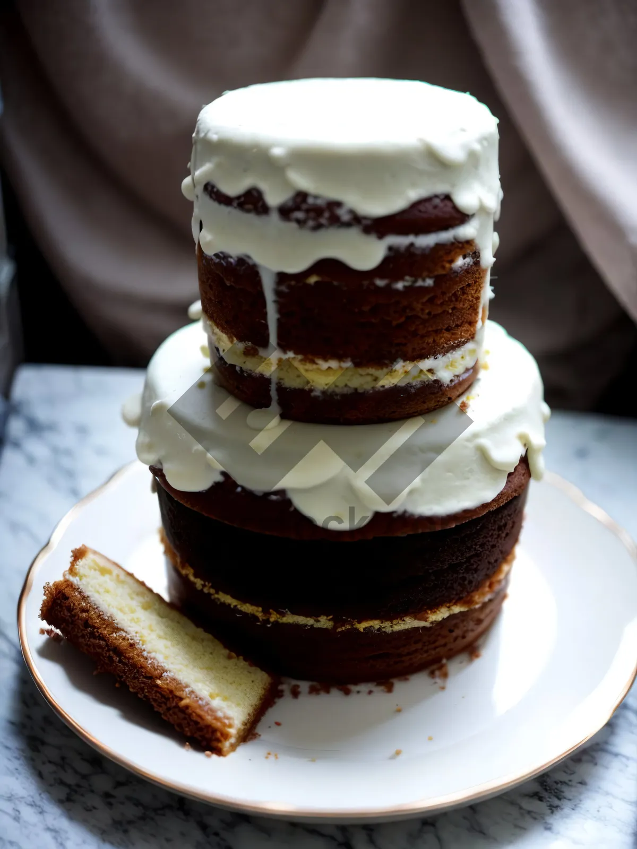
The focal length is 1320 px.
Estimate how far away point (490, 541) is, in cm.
52.3
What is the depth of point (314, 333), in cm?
47.3
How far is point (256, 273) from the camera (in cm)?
47.1
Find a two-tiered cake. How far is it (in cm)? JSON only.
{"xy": [342, 384], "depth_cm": 48.4}
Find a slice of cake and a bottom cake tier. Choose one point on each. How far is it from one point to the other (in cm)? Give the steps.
Slice of cake: pixel (157, 652), depth ≈ 51.6 cm
Bottom cake tier: pixel (343, 590), depth ≈ 50.2 cm
Gap across the image ≈ 7.7 cm
Depth gap = 51.6 - 50.2 = 1.4 cm
Total distance = √(gap across the image² + depth gap²) = √(7.7² + 1.4²) = 7.8 cm
